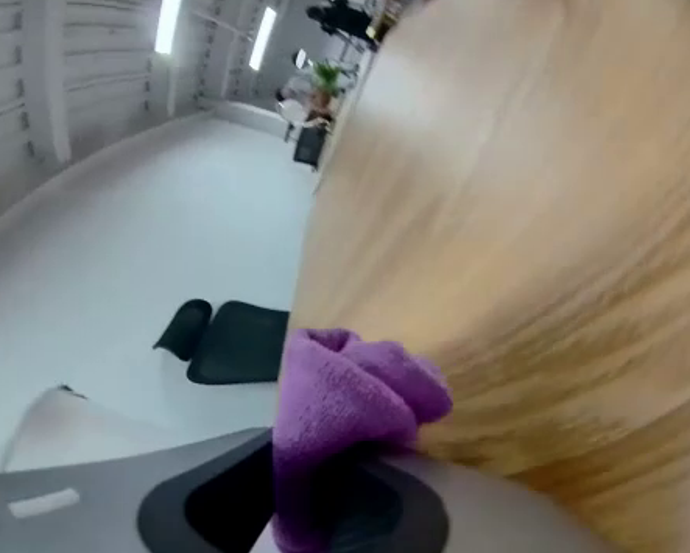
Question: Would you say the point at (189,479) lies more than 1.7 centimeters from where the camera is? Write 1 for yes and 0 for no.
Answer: 1

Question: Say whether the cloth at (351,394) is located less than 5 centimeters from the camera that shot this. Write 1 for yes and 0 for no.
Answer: 0

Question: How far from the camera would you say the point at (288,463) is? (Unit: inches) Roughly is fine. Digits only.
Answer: 3

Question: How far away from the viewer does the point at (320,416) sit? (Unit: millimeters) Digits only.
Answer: 72

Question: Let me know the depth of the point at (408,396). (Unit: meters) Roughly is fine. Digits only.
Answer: 0.09

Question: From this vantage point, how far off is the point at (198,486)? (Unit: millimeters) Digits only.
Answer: 39

